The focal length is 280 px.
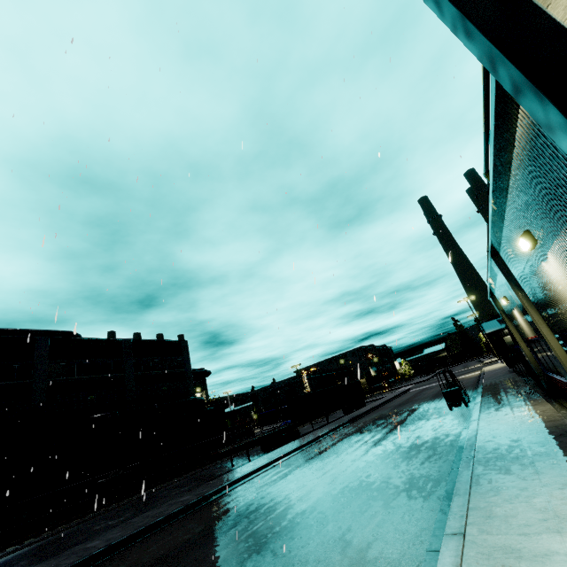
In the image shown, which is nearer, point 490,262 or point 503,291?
point 490,262

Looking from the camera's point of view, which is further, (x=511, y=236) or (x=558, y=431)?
(x=558, y=431)

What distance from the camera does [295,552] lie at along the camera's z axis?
6246 mm

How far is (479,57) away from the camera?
4.48 ft

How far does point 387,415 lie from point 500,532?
2171 cm

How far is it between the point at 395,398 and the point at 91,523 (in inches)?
1385

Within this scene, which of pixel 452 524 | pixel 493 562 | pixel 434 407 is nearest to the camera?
pixel 493 562

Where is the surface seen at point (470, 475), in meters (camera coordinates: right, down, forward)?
(4.42, 4.53, 6.69)

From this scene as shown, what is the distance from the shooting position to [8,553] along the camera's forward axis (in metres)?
14.4

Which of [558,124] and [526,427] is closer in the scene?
[558,124]

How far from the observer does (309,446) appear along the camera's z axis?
20156mm

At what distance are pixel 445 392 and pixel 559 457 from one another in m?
12.2

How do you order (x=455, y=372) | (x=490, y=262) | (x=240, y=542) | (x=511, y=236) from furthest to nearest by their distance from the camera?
(x=455, y=372) → (x=490, y=262) → (x=240, y=542) → (x=511, y=236)

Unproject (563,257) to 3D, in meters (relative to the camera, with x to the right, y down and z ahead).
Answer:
(4.19, -0.39, 4.24)

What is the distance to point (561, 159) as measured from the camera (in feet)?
9.85

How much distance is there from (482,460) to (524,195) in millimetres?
6918

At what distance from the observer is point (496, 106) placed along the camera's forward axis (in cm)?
311

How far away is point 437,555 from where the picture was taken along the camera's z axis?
462cm

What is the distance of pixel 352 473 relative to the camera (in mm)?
10781

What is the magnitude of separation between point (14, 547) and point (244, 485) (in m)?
12.7

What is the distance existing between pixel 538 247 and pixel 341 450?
14.5 metres

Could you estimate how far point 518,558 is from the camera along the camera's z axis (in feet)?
12.3

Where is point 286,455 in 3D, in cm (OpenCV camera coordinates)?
(20, 1127, 1855)
